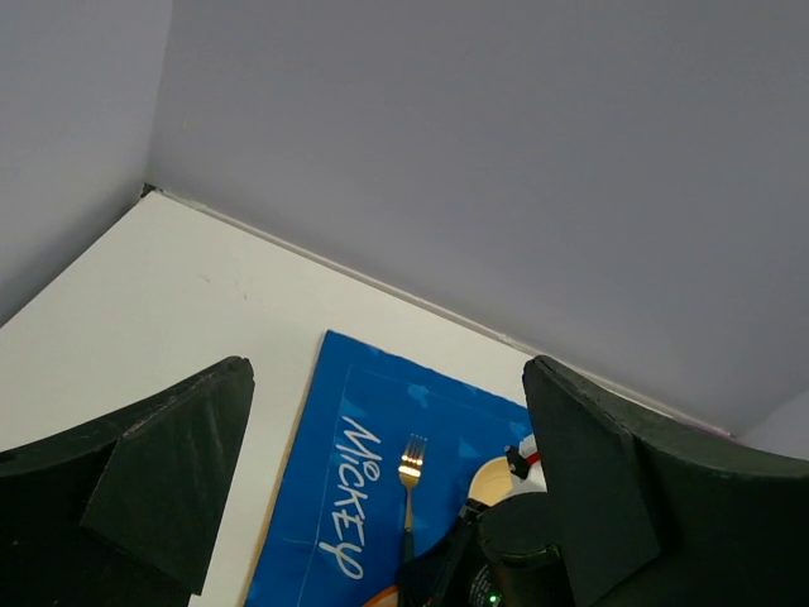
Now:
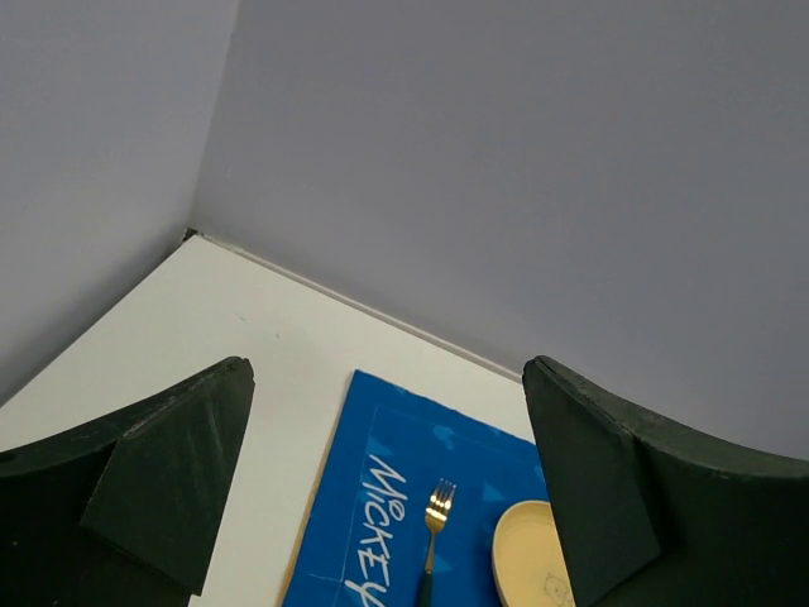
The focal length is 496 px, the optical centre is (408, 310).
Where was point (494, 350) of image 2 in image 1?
[470, 307]
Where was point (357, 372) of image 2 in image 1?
[329, 332]
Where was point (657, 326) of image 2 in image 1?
[633, 280]
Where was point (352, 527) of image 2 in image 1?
[325, 490]
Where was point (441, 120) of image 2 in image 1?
[412, 65]
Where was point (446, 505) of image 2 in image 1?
[419, 460]
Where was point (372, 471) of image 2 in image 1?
[345, 432]
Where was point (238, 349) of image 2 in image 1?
[203, 312]
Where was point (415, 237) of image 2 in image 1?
[387, 191]
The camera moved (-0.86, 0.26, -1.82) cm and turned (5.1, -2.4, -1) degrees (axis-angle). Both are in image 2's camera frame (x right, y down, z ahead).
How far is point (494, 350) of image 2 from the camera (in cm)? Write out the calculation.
Same point in image 1: (470, 307)
Lens distortion: small
With the camera's turn undone = (470, 307) rotated by (-5.1, 2.4, 1) degrees = (491, 353)
Shift in x = 491 - 494 = -3 px, too small to triangulate
Depth by eye ≈ 84.2 cm
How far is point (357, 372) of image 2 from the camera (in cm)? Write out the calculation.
Same point in image 1: (329, 332)
Lens distortion: small
With the camera's turn undone = (329, 332) rotated by (-5.1, 2.4, 1) degrees = (349, 375)
Shift in x = 349 - 357 = -8 px, too small to triangulate
Depth by eye ≈ 66.5 cm
